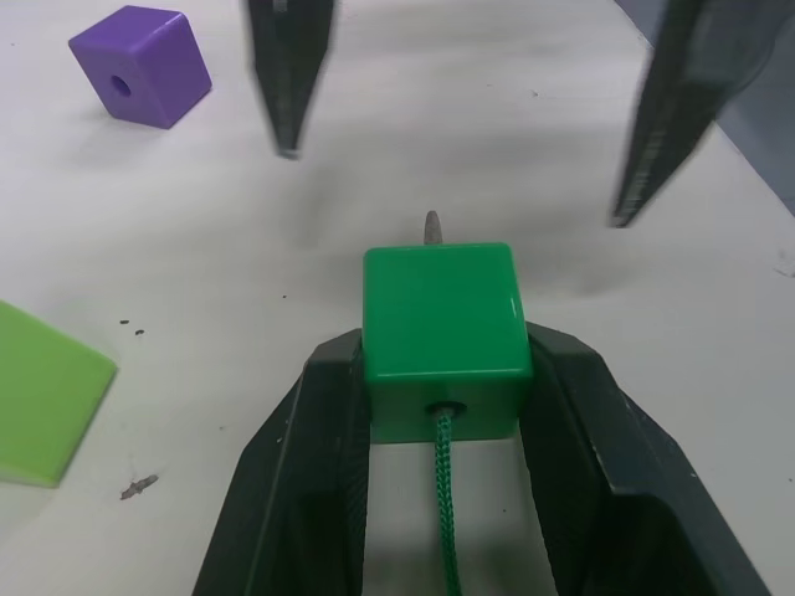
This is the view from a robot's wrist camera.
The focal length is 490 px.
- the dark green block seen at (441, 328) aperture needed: 27 mm.
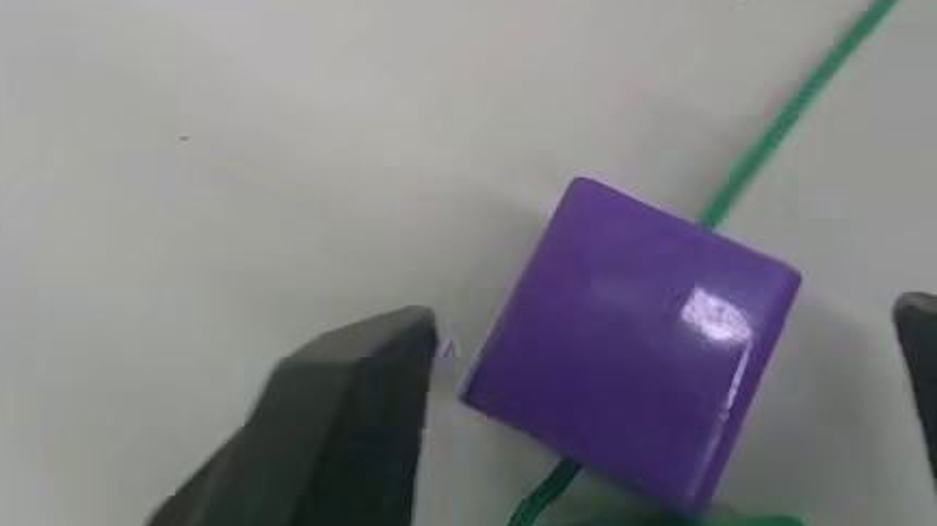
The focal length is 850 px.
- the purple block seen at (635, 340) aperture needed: 29 mm.
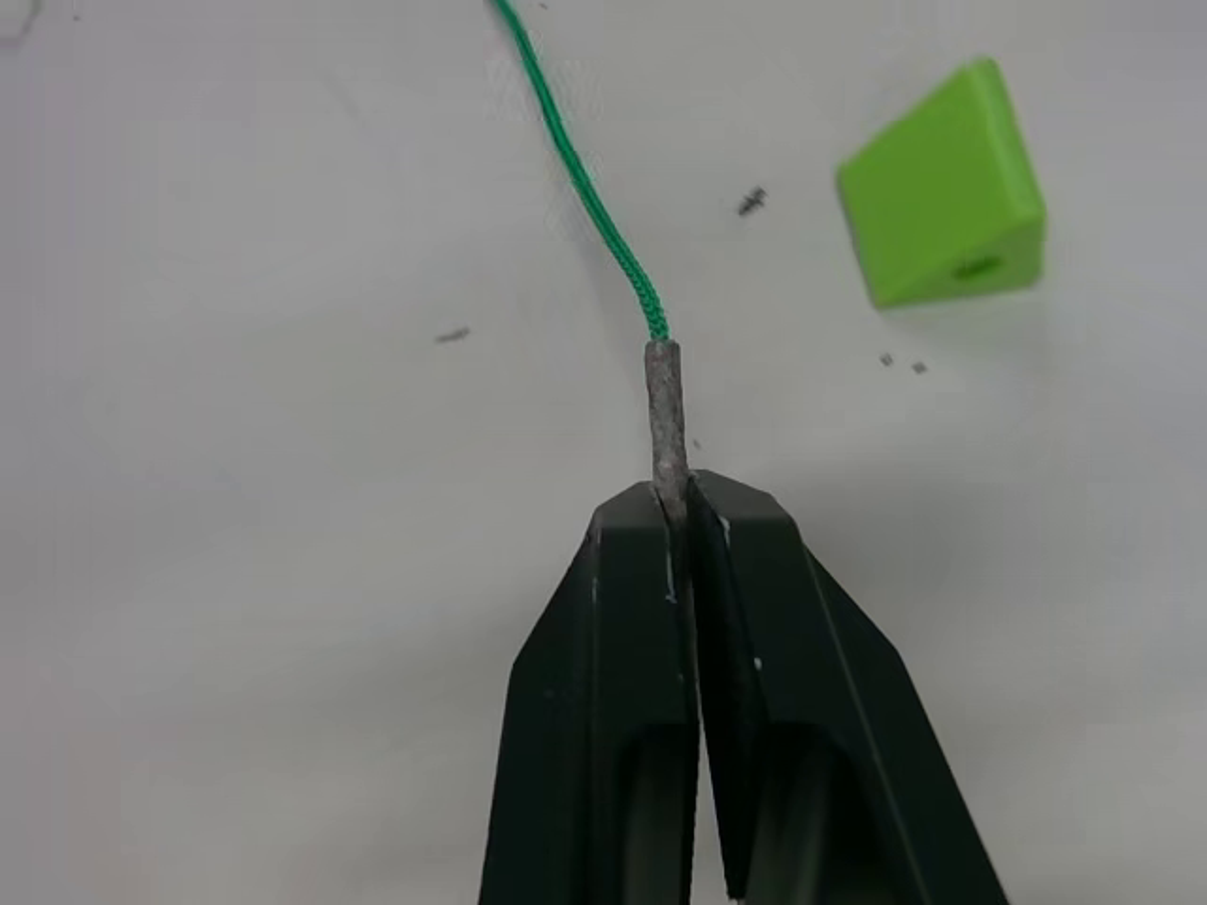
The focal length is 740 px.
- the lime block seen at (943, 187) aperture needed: 32 mm.
